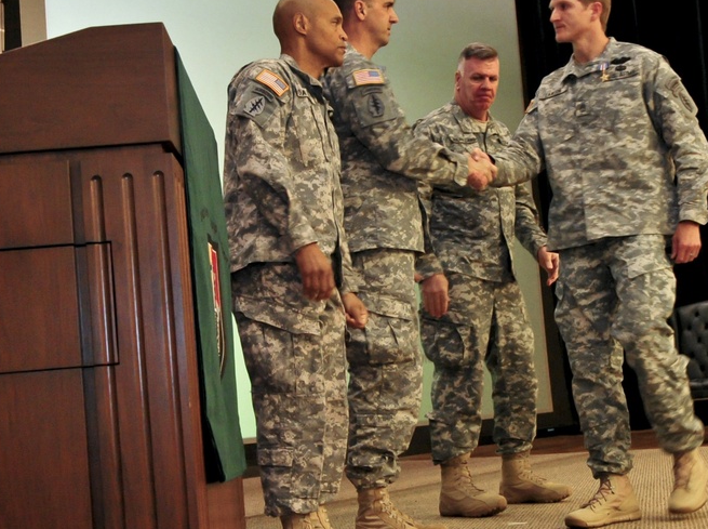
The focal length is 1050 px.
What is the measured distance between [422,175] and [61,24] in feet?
7.01

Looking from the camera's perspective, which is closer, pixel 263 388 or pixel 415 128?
pixel 263 388

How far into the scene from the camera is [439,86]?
6.25 m

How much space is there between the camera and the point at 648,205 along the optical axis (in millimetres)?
2796

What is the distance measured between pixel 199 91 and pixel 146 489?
362 centimetres

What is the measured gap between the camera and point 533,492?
334 cm

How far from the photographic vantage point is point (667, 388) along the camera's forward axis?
273cm

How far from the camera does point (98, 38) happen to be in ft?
4.51

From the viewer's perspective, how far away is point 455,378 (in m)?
3.24

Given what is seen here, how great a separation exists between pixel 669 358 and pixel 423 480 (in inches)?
82.4

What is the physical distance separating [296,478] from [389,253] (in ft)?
2.51

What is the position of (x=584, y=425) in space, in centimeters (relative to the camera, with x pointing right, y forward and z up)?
(62, 281, -43)

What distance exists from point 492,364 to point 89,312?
7.10 feet

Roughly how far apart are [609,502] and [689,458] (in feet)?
0.83

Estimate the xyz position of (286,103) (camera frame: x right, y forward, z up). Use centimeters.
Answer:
(-14, 225, 34)

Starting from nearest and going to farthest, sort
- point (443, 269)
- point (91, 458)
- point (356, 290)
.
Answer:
point (91, 458) → point (356, 290) → point (443, 269)

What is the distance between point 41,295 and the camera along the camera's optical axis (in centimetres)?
132

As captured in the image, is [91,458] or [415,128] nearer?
[91,458]

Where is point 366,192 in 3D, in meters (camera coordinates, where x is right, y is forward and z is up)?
(0.03, 2.68, 0.18)

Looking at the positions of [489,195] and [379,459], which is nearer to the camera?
[379,459]

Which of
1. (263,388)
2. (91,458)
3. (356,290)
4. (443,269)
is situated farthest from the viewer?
(443,269)

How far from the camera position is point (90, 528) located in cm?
129

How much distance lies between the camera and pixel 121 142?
1.36m
